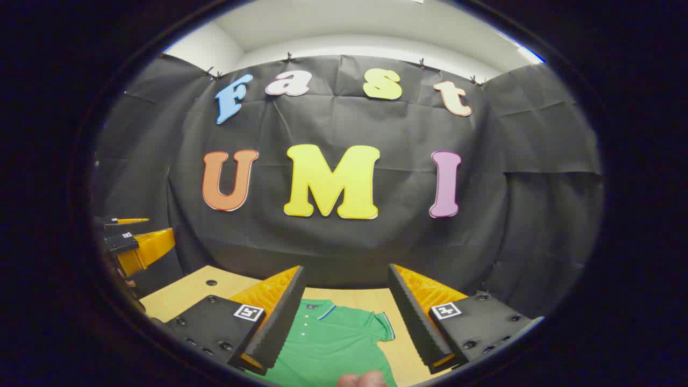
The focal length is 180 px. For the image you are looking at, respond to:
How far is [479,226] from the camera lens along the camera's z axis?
622 millimetres

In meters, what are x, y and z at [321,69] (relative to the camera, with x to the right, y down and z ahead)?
(-0.122, -0.762, 0.656)

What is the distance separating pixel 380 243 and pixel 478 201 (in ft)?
1.701

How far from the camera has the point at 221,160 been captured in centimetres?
58.6

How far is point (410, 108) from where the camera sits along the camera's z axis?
664 mm

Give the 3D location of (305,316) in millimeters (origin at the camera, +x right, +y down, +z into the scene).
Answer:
(-124, 416, 405)

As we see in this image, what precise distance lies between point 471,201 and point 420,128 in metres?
0.436

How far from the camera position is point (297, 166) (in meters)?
0.628

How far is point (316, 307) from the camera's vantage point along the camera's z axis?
18.54 inches

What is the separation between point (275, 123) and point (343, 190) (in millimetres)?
439

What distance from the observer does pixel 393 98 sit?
0.668m

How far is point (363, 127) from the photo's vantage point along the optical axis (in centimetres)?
64.7

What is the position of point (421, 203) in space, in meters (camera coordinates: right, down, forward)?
(0.298, 0.024, 0.628)

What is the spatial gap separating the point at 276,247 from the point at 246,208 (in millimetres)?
217

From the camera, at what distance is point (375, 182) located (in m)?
0.634

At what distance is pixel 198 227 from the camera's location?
54.0 cm

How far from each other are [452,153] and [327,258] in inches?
28.85

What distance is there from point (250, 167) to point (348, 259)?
574mm
